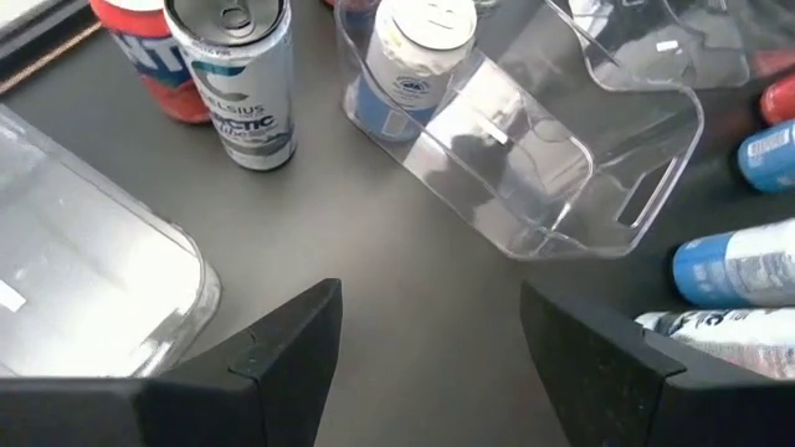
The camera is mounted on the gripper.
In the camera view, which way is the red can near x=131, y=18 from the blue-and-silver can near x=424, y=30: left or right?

left

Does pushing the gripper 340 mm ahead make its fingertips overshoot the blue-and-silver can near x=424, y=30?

Yes

